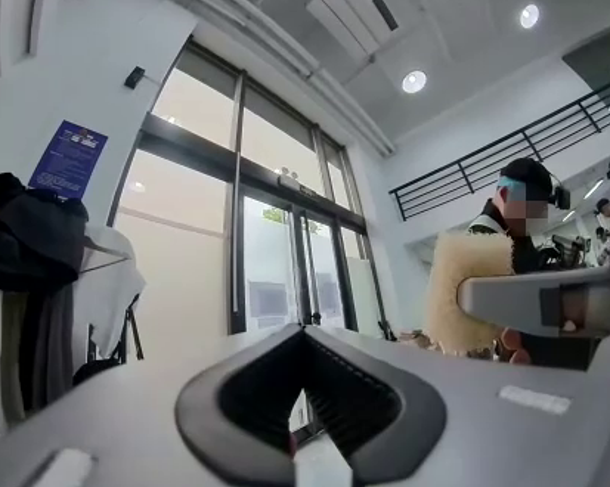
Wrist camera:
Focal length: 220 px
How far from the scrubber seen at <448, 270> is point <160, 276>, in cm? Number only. 164.0
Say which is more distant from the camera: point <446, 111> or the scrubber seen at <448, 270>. point <446, 111>
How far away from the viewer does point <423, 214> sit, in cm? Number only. 447.4
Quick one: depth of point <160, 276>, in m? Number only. 1.355
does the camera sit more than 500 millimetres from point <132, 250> Yes
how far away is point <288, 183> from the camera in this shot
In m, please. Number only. 2.529
